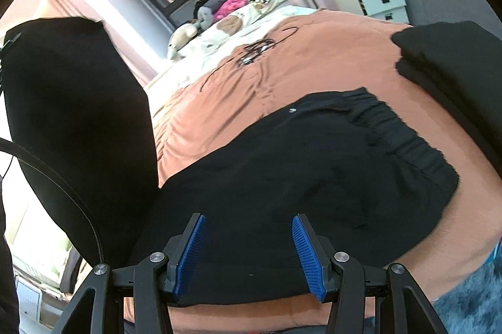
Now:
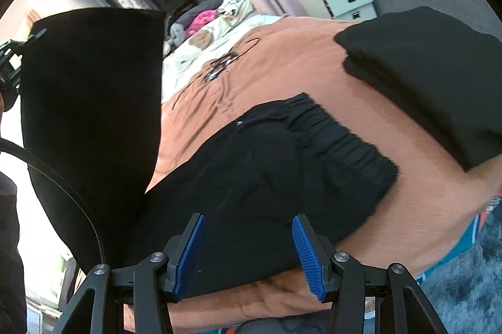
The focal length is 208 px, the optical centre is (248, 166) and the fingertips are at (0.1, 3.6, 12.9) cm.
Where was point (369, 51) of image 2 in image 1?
[432, 56]
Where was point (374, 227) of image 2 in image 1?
[436, 234]
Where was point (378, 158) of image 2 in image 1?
[445, 165]
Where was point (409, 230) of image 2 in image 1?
[463, 239]
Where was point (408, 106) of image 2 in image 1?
[463, 117]
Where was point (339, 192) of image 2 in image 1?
[413, 195]
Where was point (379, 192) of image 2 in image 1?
[446, 199]
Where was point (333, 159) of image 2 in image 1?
[404, 160]
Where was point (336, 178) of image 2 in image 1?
[409, 180]
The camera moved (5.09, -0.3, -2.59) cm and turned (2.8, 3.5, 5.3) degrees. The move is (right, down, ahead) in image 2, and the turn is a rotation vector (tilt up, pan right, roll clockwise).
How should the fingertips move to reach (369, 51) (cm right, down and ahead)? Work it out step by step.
Same point in image 1: (432, 56)
Lens distortion: too large to triangulate
Depth by eye ≈ 20.5 cm
Right of the camera ≈ 15.8 cm
Down from the camera ≈ -15.0 cm
From the fingertips = (right, down, depth) − fingertips = (15.8, -15.0, 20.5) − (0.1, 3.6, 12.9) = (15.7, -18.6, 7.6) cm
Between the fingers? no
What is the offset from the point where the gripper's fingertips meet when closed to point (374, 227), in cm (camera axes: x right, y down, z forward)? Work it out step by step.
Same point in image 1: (436, 234)
Lens distortion: too large to triangulate
Depth by eye ≈ 15.3 cm
Right of the camera ≈ 11.1 cm
Down from the camera ≈ 5.3 cm
From the fingertips = (right, down, depth) − fingertips = (11.1, 5.3, 15.3) − (0.1, 3.6, 12.9) = (11.0, 1.7, 2.4) cm
Between the fingers? no
